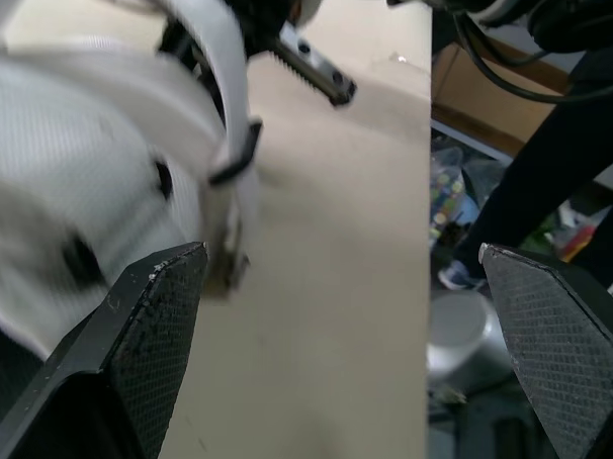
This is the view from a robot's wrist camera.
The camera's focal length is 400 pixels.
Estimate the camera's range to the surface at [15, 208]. The surface at [15, 208] sits about 70 mm away.
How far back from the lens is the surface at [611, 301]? 67 mm from the camera.
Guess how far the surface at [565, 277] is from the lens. The depth is 72 mm.
